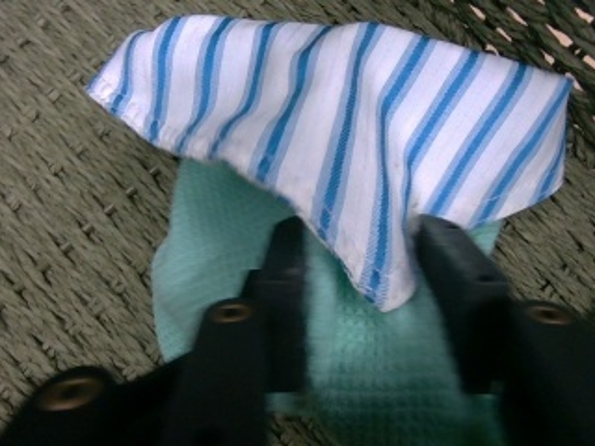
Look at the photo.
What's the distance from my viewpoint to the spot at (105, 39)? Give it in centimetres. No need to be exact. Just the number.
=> 16
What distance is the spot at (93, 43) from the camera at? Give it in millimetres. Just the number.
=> 163
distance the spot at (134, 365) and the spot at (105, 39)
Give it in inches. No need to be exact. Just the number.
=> 5
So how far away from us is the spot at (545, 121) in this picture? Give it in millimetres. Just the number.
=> 94
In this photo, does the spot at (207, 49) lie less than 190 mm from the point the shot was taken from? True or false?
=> True.
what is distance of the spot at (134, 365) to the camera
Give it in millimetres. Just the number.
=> 145
